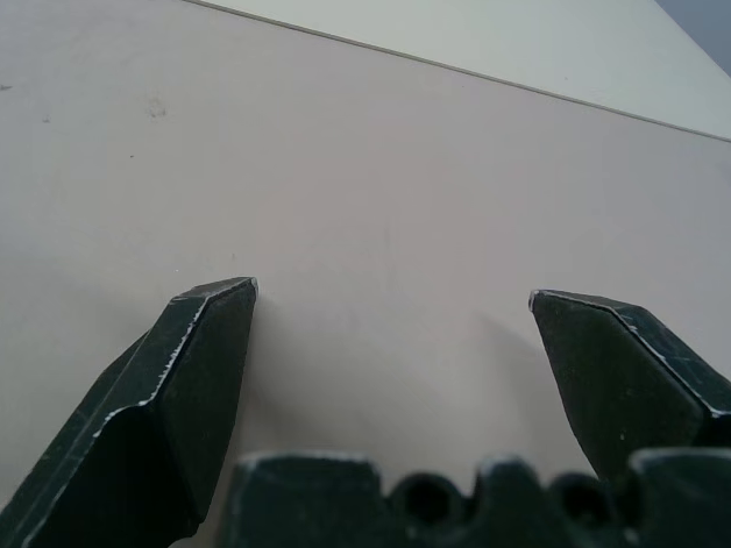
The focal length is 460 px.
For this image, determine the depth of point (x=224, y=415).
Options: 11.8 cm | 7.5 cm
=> 7.5 cm
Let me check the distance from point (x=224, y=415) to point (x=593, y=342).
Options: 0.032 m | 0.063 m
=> 0.063 m
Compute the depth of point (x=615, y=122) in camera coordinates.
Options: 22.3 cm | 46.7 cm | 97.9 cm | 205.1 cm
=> 22.3 cm
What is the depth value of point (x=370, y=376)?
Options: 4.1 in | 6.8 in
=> 4.1 in
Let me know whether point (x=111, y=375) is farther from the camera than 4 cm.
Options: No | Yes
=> Yes
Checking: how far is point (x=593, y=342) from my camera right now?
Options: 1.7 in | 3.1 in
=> 3.1 in
